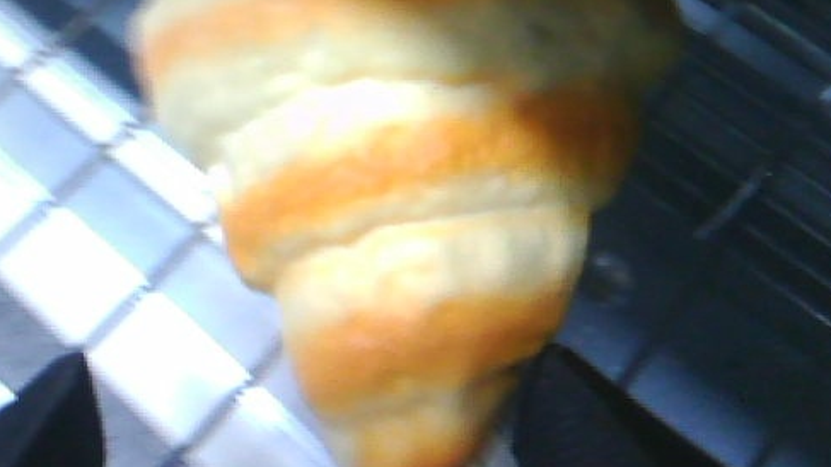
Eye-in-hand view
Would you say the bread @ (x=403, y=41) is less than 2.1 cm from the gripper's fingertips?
No

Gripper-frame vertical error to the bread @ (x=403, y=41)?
5.0 cm up

